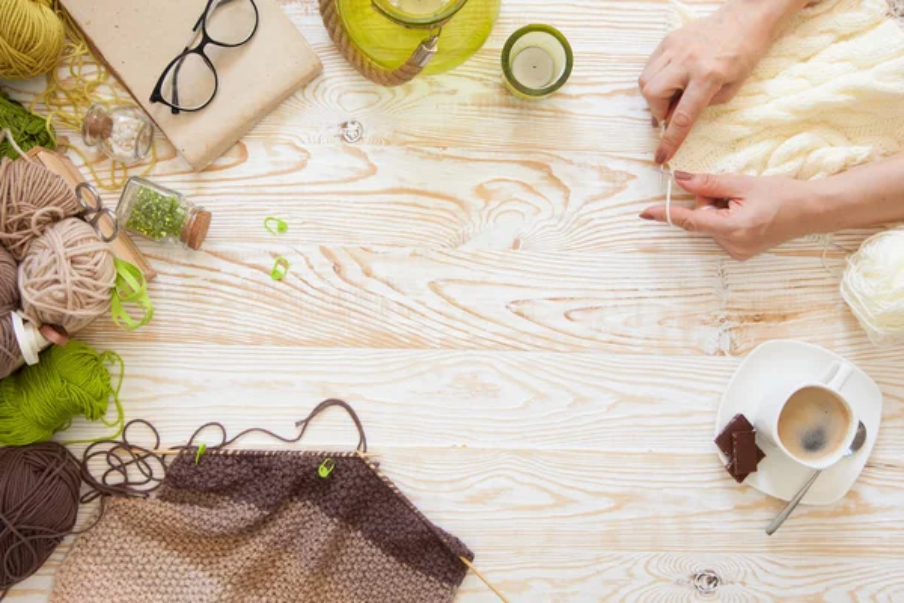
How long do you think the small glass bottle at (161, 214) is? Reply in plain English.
Approximately 7.9 centimetres.
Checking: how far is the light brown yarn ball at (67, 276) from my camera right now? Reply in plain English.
93.1 centimetres or so.
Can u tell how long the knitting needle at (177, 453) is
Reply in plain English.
I'd put the knitting needle at (177, 453) at 21.1 centimetres.
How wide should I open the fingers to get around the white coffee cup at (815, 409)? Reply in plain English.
Close to 7.4 centimetres.
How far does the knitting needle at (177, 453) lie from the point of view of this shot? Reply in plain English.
The knitting needle at (177, 453) sits about 101.9 centimetres away.
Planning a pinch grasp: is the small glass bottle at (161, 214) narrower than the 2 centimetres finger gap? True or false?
false
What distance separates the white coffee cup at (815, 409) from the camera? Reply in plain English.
101.2 centimetres from the camera.
